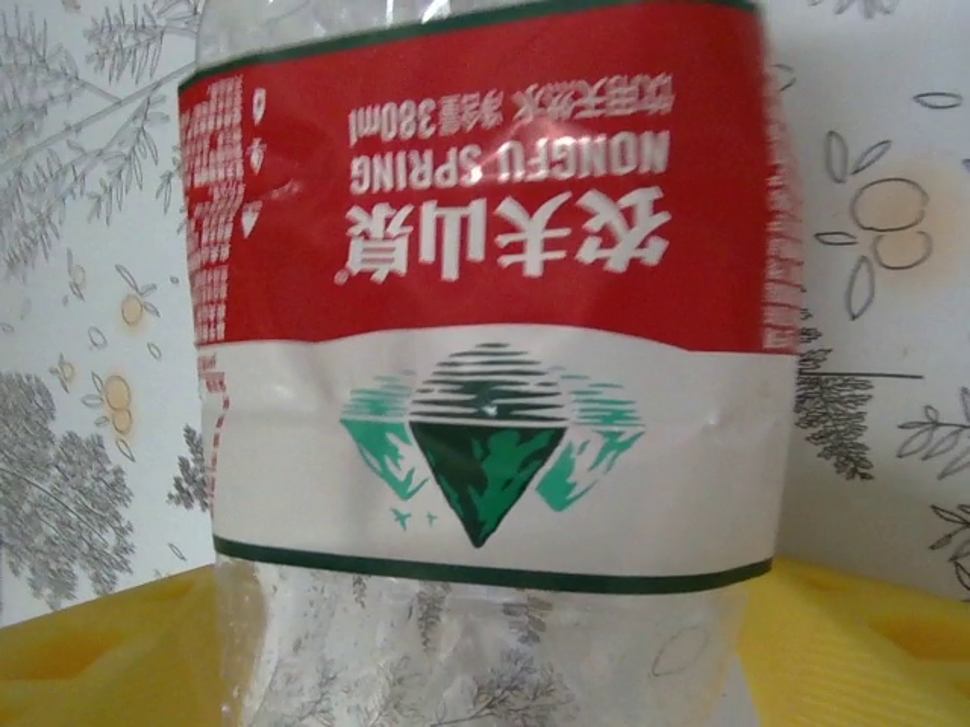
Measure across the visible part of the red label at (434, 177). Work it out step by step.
Physical size ≈ 7.7 cm
Edges: (185, 177), (782, 177)
Size in the image = 782 − 185 = 597 px
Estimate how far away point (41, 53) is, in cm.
17.5
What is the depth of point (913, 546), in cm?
8.2
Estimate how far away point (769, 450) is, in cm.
6.5
